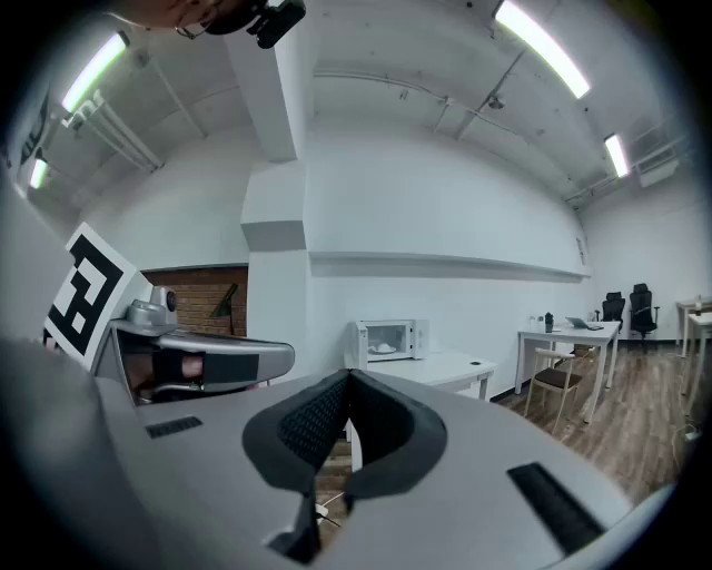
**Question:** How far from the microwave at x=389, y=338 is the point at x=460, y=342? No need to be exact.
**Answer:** 0.7 m.

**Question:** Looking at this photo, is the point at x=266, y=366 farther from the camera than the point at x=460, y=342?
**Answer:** No.

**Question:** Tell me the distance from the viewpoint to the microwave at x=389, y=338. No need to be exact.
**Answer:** 1.2 m.

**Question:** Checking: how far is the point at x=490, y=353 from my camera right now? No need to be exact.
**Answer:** 1.3 m.

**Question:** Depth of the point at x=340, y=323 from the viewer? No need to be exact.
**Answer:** 1.2 m.

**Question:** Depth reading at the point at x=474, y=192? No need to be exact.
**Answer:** 1.4 m.

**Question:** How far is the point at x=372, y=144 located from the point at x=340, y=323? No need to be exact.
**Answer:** 1.6 m.

